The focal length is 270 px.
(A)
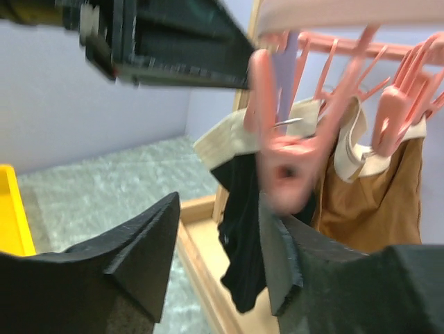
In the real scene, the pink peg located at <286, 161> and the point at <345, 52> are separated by 198 mm, point to point.
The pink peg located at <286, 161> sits 113 mm from the camera.
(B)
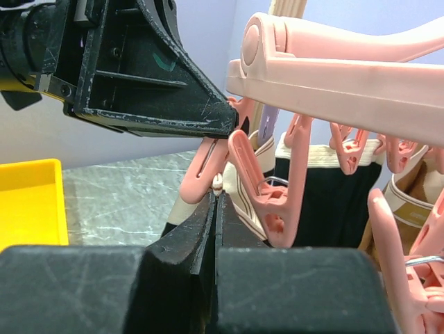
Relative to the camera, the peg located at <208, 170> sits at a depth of 143 mm.
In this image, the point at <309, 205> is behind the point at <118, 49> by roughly 168 mm.
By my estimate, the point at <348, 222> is 316 mm from the camera.
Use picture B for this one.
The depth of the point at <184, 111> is 148 mm.
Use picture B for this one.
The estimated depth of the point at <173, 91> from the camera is 150 mm.
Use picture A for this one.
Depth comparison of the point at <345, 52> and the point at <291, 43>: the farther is the point at <345, 52>.
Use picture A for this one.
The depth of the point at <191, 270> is 422 mm.
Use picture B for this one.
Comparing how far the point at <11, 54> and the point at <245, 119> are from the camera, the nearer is the point at <245, 119>.
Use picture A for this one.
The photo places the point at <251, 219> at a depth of 246 mm.
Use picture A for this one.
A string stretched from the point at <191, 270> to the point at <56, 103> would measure 453 mm.
